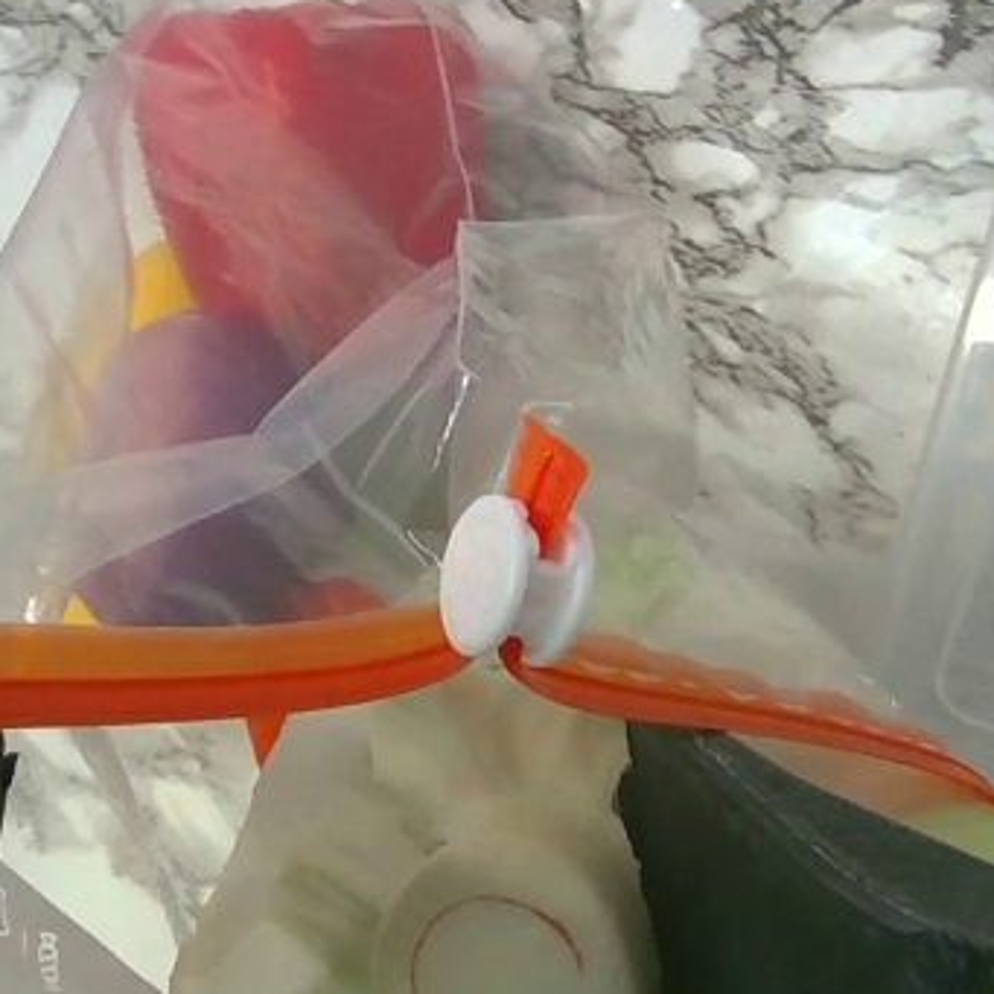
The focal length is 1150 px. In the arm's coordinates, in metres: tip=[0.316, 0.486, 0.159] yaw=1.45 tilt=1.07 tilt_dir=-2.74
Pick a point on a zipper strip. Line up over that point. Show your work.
Zipper strip: at (141, 654)
Going straight down, the gripper lands at: (740, 654)
Gap right in the image: about 0.017 m (measured in the arm's xy plane; from this camera angle, the point appears left of the landing spot)
Gap up in the image: about 0.012 m
Image right, in the arm's axes = (cos(yaw), sin(yaw)) = (cos(1.45), sin(1.45)) = (0.121, 0.993)
Image up, in the arm's axes = (-sin(yaw), cos(yaw)) = (-0.993, 0.121)
Move = gap right * image right + gap up * image up = 0.017 * (0.121, 0.993) + 0.012 * (-0.993, 0.121) = (-0.010, 0.018) m
New position = tip + move = (0.316, 0.486) + (-0.010, 0.018) = (0.306, 0.504) m
Distance to move = sqrt((-0.010)^2 + 0.018^2) = 0.021 m
Already lined up (within 0.02 m)? 0.021 >= 0.02, so no
